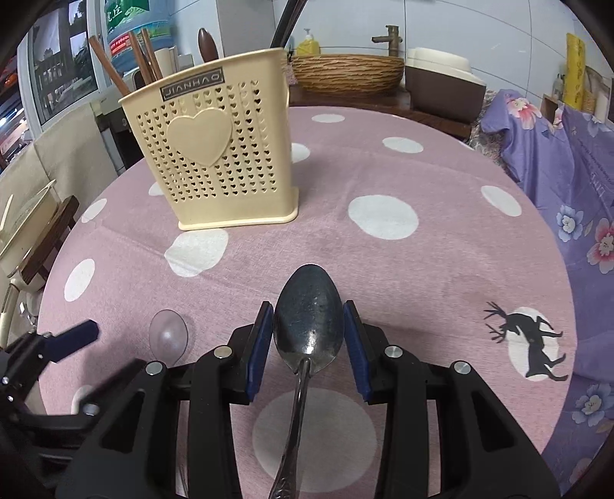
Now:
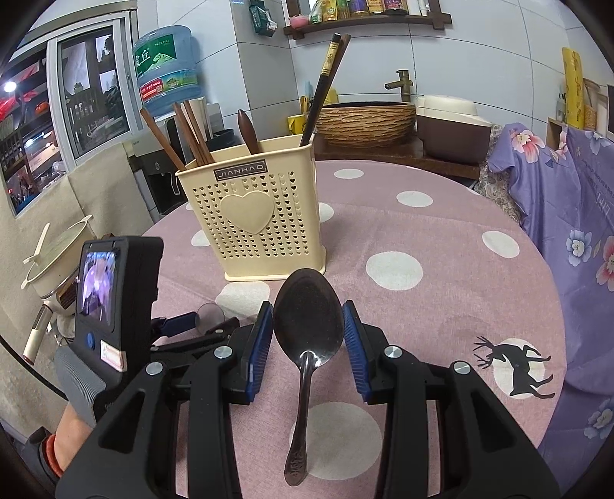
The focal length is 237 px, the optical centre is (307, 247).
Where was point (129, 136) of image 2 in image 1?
[96, 95]
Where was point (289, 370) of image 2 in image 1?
hidden
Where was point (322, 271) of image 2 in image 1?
[294, 214]
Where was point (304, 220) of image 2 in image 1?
[270, 144]
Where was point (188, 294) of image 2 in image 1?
[137, 249]
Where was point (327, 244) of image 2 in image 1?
[301, 185]
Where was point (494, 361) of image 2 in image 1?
[508, 333]
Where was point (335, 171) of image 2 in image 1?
[313, 116]
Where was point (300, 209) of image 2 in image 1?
[265, 130]
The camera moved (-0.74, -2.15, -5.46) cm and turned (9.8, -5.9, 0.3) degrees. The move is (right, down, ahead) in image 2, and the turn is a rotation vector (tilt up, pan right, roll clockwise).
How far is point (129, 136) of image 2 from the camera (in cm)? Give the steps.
Match in image 1: (96, 95)
Lens distortion: too large to triangulate
Estimated depth ≈ 75.7 cm
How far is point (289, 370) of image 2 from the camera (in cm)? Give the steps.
Match in image 1: hidden, so can't triangulate
Estimated depth ≈ 19.1 cm
